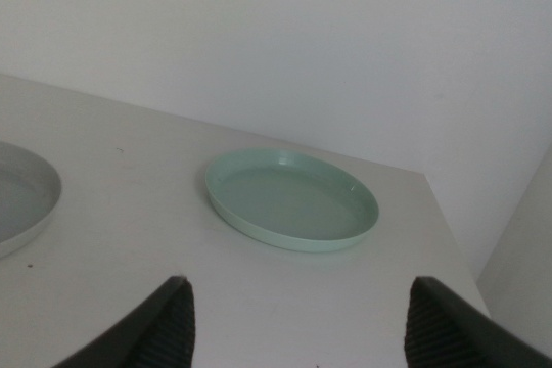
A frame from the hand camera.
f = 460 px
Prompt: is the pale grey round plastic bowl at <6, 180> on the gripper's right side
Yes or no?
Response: No

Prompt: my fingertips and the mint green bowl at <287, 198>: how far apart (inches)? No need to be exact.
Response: The mint green bowl at <287, 198> is 15 in away.

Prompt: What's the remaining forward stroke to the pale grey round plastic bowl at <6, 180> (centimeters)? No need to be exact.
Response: It's 29 cm.

